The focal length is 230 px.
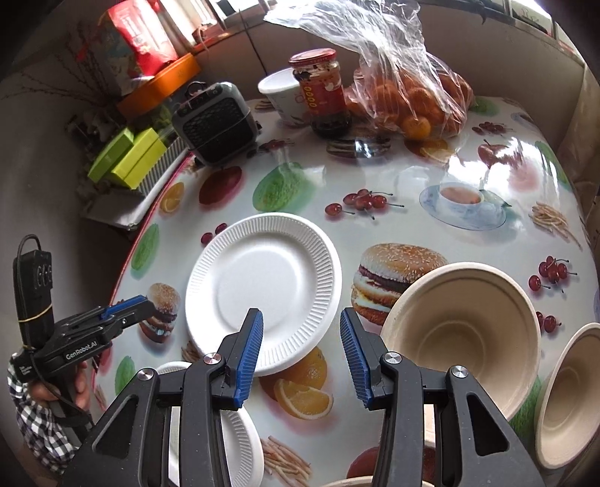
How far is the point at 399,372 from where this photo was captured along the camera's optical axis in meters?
0.07

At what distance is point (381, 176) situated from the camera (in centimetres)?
25.6

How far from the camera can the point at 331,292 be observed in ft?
0.64

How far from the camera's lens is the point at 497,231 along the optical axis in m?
0.18

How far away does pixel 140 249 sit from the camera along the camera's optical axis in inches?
13.74

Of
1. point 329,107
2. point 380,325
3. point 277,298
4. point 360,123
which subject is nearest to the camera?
point 380,325

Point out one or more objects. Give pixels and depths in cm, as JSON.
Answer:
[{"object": "red-lidded jar", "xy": [324, 94], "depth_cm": 25.3}, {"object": "white ribbed paper plate", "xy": [263, 285], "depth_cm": 23.4}]

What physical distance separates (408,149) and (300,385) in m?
0.31

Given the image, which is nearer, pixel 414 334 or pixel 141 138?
pixel 414 334

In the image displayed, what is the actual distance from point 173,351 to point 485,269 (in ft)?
1.08

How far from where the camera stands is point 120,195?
55.1 cm

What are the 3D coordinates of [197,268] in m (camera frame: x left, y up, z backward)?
(0.121, -0.017, -0.256)

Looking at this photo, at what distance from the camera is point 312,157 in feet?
1.00

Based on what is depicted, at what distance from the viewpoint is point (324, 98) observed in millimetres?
259

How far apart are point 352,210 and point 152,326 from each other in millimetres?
305

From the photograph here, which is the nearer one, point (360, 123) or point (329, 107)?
point (329, 107)

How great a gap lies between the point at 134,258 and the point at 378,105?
1.570 feet

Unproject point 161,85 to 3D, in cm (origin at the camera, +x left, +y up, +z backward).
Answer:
(35.4, 43.3, -39.0)
